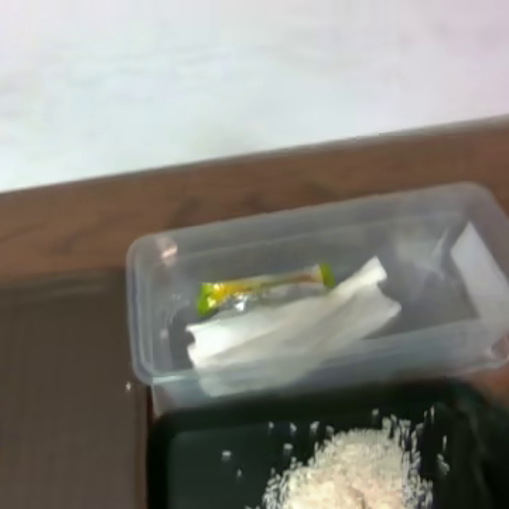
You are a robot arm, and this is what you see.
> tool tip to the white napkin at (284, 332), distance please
345mm.
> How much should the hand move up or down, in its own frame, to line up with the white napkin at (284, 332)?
Down 177mm.
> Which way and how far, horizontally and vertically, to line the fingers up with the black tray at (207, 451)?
Left 10mm, down 244mm.
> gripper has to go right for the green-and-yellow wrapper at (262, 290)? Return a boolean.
True
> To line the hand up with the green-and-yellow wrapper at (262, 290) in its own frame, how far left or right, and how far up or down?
Right 42mm, down 147mm.
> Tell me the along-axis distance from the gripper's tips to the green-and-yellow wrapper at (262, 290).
318mm.
